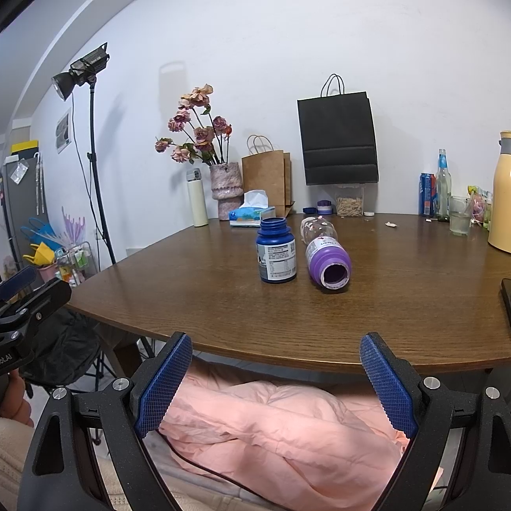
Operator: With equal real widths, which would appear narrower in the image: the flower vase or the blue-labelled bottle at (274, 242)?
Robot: the flower vase
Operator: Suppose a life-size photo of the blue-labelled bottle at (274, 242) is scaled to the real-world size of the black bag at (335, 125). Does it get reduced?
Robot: no
